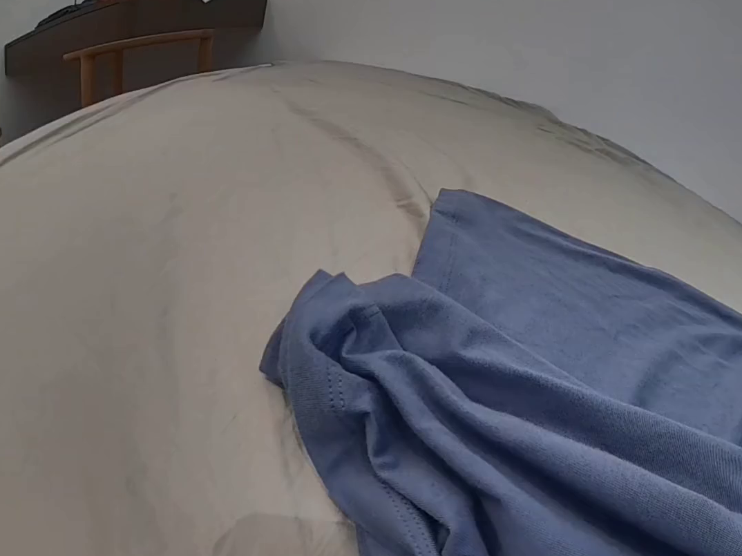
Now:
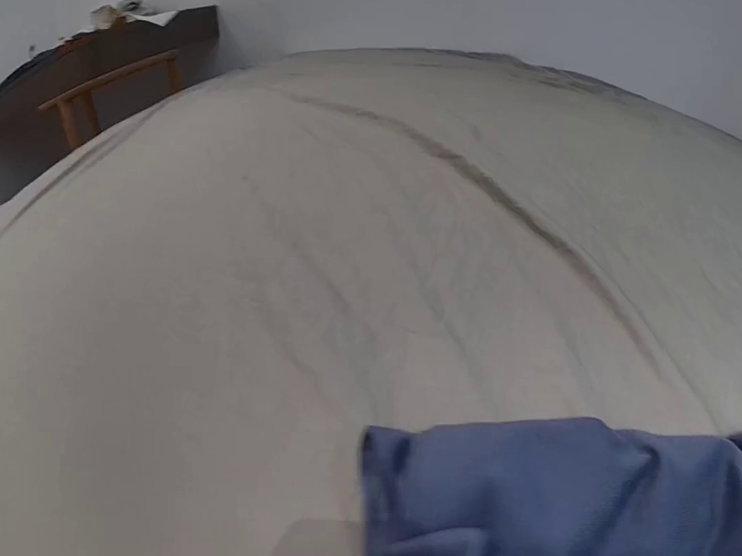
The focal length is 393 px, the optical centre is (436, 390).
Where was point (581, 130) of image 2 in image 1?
[595, 203]
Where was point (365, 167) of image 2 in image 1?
[306, 208]
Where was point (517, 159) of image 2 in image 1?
[504, 228]
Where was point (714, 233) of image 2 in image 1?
[724, 365]
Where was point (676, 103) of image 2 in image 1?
[704, 190]
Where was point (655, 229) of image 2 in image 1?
[655, 355]
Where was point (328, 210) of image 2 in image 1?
[227, 263]
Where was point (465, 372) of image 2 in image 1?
out of view
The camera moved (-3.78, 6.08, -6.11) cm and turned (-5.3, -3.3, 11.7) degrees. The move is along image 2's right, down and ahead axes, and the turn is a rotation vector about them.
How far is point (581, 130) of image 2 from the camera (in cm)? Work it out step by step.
Match in image 1: (595, 203)
Lens distortion: too large to triangulate
Estimated depth ≈ 44.2 cm
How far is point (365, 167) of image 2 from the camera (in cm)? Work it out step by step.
Match in image 1: (306, 208)
Lens distortion: too large to triangulate
Estimated depth ≈ 28.5 cm
